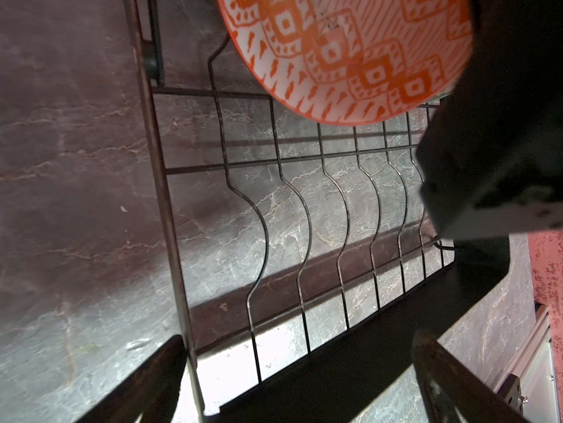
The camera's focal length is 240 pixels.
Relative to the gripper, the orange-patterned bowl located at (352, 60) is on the right.
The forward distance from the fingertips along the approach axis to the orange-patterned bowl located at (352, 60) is 10 cm.
